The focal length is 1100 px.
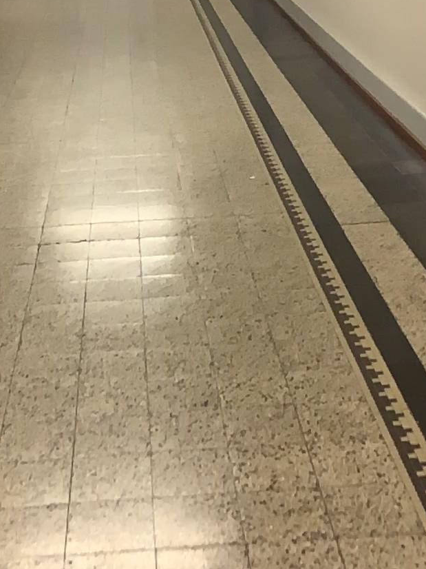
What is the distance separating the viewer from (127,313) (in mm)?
3712

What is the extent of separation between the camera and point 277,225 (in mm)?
4425

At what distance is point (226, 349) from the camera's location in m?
3.45

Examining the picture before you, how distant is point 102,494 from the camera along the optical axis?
8.91 ft

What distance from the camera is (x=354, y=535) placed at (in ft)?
8.35

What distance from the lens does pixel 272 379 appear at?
325cm
